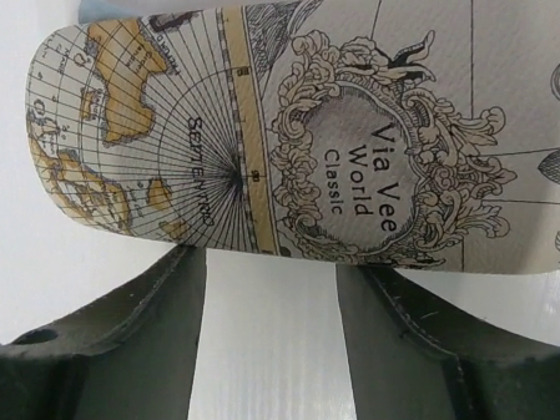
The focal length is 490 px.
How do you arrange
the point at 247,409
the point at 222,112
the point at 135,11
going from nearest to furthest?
1. the point at 222,112
2. the point at 135,11
3. the point at 247,409

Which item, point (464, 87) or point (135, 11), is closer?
point (464, 87)

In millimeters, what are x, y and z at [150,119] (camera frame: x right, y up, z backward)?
(-32, 22, -117)

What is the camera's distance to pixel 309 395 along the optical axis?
0.176m

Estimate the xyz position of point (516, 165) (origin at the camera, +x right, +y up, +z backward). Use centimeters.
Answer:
(4.6, 0.9, -9.4)

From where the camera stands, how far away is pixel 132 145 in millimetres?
121

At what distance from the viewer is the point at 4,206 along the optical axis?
0.209 meters

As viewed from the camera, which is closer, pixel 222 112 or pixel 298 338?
pixel 222 112

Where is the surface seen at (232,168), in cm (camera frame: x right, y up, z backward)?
(-1.1, 1.0, -11.4)

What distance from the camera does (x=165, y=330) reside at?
0.316 ft

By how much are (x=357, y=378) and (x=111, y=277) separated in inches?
4.65

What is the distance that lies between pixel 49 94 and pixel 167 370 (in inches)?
3.09

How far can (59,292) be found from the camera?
21.1 cm

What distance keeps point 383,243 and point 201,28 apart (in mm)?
63

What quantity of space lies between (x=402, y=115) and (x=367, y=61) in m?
0.013

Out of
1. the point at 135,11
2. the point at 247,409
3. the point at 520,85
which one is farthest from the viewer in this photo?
the point at 247,409

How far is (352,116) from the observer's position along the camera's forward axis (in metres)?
0.101

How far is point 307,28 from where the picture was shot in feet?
0.326

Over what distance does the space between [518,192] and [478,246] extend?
0.014 metres

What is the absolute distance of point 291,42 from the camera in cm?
10.1

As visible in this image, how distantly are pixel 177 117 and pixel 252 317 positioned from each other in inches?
3.38

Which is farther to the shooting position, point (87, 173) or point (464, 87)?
point (87, 173)

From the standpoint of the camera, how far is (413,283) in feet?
0.341
